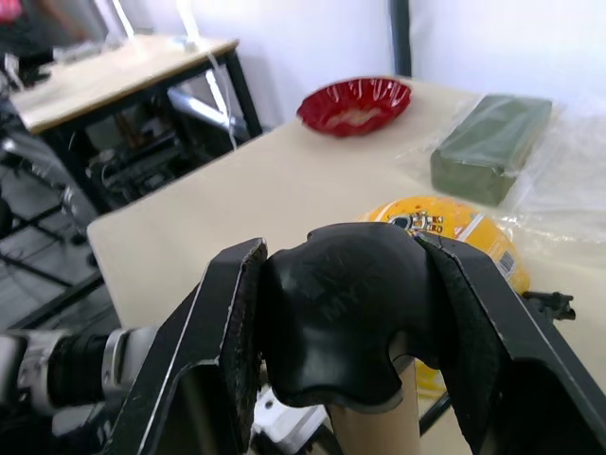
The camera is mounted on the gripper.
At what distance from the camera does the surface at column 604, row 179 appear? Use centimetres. About 47.2 cm.
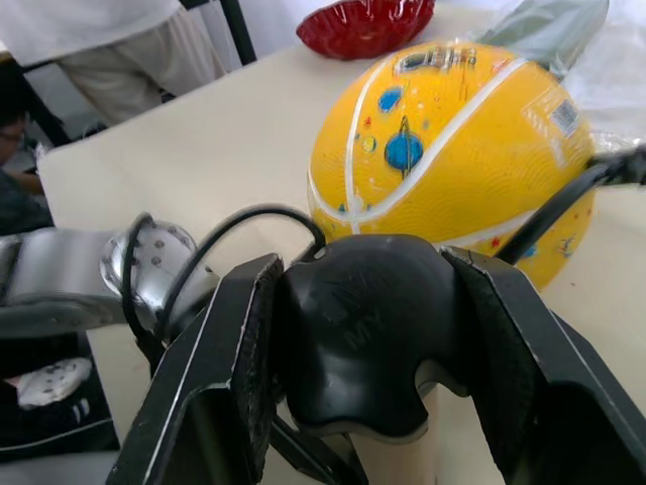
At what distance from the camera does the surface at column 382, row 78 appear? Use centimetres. About 22.5 cm.
